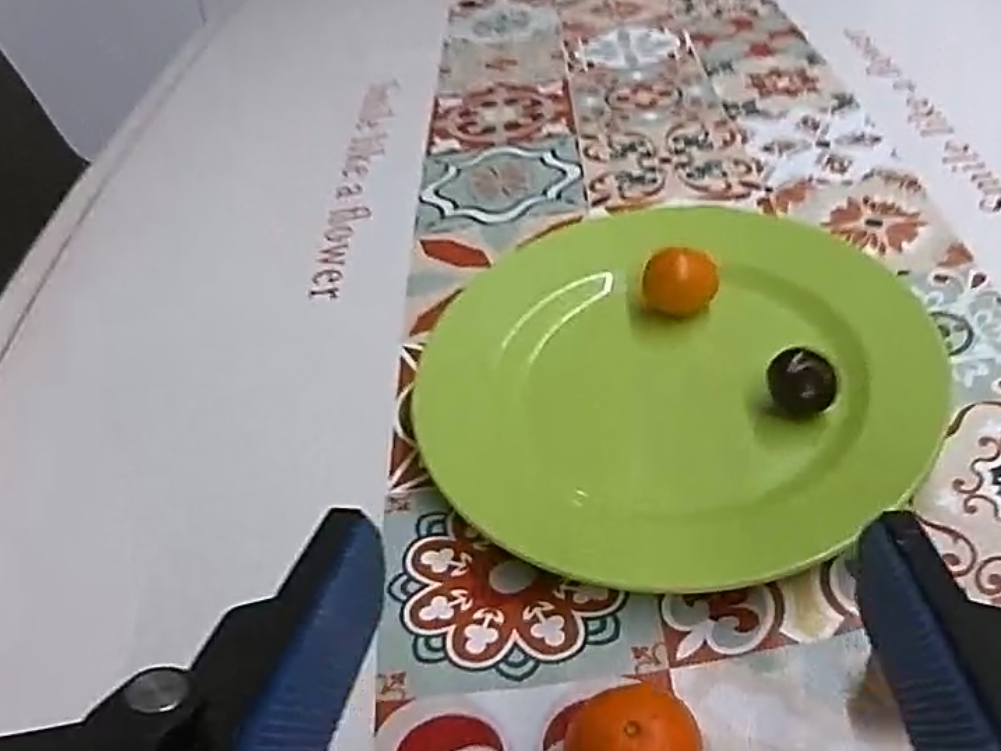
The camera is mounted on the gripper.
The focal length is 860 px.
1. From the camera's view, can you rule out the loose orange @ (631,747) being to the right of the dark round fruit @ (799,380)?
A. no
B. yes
B
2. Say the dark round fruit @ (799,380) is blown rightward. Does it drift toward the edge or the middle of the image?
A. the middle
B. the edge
B
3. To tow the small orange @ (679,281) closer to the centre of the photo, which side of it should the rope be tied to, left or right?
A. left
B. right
A
